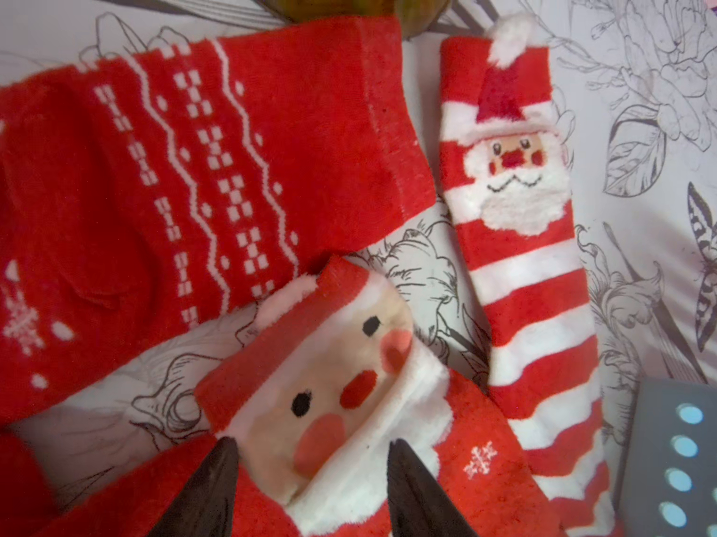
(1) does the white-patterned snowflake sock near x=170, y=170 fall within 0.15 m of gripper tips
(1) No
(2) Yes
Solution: 2
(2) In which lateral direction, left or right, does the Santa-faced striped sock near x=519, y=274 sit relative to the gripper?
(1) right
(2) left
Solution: 1
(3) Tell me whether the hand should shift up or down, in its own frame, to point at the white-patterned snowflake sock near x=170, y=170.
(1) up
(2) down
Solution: 1
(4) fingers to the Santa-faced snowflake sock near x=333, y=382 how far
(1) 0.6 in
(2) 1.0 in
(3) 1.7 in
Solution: 2
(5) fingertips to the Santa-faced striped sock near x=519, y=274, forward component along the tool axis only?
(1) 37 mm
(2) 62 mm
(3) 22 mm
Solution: 2
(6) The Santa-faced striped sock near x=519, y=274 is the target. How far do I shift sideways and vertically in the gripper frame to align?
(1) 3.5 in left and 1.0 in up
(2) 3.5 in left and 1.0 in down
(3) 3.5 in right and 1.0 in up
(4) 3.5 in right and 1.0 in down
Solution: 3
